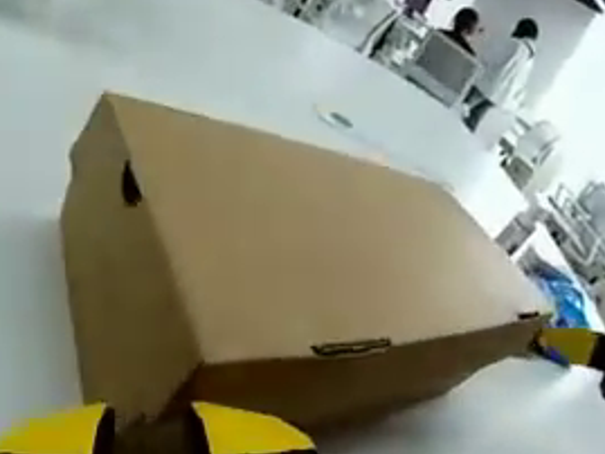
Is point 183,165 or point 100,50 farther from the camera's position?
point 100,50

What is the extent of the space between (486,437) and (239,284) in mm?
324

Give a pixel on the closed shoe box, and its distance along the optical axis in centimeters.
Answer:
(284, 273), 16.6 centimeters

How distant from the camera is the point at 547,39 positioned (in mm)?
5468

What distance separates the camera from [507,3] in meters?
6.051

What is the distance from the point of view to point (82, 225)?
0.212m

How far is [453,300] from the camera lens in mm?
225

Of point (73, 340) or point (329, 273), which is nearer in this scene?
point (329, 273)

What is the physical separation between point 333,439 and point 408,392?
0.052m

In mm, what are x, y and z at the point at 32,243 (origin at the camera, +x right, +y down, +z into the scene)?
(-147, 11, 231)

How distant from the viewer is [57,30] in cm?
42.1

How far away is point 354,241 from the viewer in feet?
0.688

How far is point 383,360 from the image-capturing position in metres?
0.181

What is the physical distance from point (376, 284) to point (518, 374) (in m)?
0.376

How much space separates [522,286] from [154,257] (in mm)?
257

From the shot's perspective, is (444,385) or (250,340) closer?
(250,340)

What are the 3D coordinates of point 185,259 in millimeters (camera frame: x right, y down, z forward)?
(-36, 10, 144)

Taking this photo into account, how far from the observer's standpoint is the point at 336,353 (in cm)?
15.3
